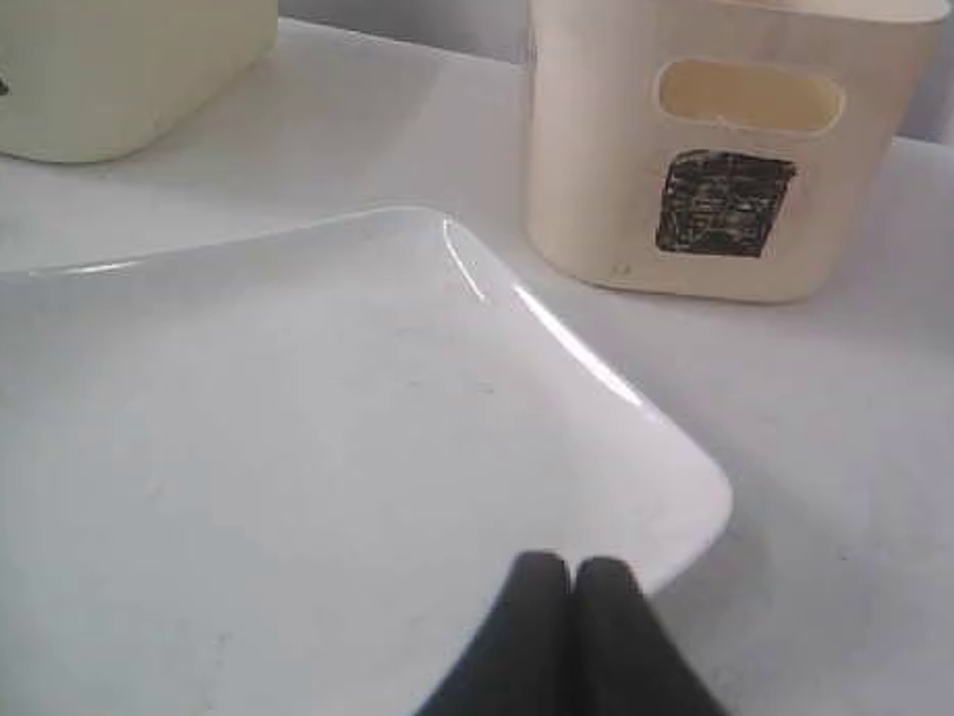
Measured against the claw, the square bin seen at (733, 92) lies right.
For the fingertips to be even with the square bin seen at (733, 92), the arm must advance 36.6cm.
